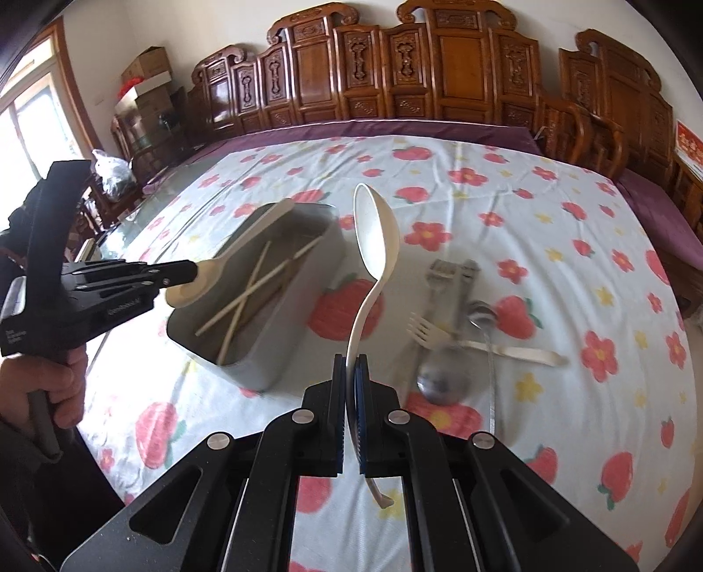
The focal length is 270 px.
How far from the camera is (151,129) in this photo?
3.900ft

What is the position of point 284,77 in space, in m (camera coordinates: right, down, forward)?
(-0.342, -1.150, 1.046)

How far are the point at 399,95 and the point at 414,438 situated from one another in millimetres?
1293

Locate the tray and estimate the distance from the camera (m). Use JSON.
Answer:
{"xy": [303, 286], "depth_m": 0.243}

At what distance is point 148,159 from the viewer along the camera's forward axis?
121.8 centimetres

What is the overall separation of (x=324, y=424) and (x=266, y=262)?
0.285 meters

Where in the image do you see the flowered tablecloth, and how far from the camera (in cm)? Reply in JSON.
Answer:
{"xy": [549, 247], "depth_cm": 27.0}

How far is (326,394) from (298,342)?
0.165 m

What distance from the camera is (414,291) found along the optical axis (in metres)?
0.266

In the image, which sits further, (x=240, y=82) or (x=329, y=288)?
(x=240, y=82)

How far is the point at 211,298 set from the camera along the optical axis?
0.279 m

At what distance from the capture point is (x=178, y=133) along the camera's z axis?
4.248 feet

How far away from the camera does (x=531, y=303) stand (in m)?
0.230

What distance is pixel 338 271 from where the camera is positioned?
301 mm

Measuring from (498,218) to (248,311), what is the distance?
33.8 centimetres

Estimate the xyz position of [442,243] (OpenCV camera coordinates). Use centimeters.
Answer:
(10.9, -6.3, 30.2)

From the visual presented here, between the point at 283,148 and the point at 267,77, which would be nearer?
the point at 283,148

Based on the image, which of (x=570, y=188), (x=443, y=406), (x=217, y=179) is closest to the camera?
(x=443, y=406)

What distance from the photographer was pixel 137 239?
0.500 meters

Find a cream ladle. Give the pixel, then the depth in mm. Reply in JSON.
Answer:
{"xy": [374, 247], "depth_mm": 153}

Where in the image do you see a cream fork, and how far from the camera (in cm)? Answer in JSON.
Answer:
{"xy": [475, 346], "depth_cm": 21.6}
